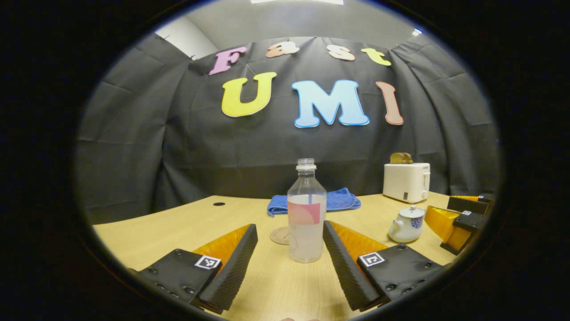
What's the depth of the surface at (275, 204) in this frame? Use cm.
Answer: About 52 centimetres
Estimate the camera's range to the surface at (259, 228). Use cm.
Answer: About 37 centimetres
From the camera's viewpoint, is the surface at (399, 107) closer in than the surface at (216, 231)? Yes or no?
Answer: No
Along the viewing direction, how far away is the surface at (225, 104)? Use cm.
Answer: About 67 centimetres
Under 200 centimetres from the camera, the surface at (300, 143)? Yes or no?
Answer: Yes
